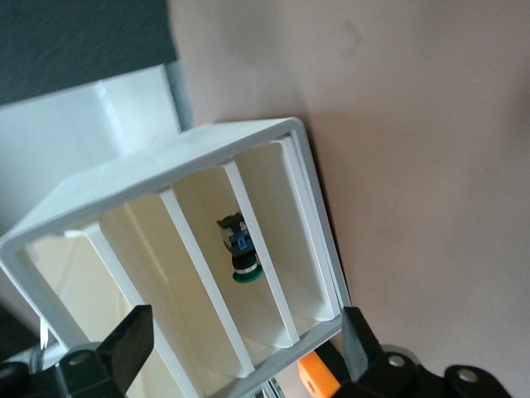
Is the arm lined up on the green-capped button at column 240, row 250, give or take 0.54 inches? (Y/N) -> N
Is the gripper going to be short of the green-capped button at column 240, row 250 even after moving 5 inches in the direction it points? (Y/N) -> Y
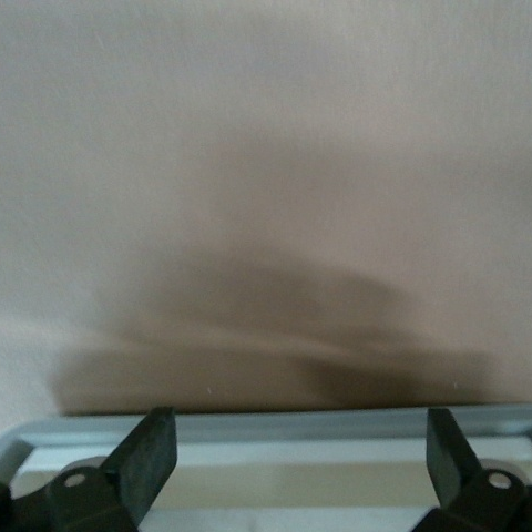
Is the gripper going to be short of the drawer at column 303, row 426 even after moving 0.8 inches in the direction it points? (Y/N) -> Y
